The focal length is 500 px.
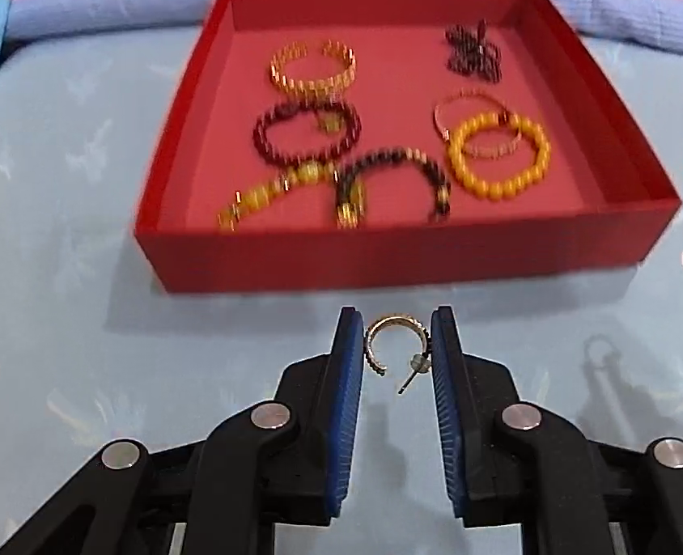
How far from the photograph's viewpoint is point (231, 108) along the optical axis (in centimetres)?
30.1

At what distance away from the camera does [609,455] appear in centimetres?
6.8

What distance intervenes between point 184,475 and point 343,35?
0.347 meters

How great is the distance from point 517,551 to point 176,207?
0.218m

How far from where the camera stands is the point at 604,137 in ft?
0.810

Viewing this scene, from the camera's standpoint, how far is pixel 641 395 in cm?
19.3

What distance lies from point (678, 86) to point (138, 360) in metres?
0.424

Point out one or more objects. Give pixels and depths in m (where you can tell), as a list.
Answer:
- pale blue tablecloth (30, 354): 0.213 m
- small gold hoop earring (385, 344)

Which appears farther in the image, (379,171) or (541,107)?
(541,107)

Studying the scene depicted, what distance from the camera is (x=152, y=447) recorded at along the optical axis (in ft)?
0.632

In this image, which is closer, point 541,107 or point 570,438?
point 570,438

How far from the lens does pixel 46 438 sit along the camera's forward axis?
7.53 inches

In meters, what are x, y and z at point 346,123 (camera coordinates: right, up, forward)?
(0.002, 0.092, 0.290)

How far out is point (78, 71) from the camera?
339 millimetres

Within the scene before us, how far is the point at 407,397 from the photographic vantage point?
0.203 metres

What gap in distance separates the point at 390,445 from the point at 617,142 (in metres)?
0.196

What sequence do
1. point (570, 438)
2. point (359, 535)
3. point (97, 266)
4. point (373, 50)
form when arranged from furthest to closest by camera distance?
point (373, 50), point (97, 266), point (359, 535), point (570, 438)

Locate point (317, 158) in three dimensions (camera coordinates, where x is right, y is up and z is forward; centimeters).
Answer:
(-1.4, 6.5, 27.1)
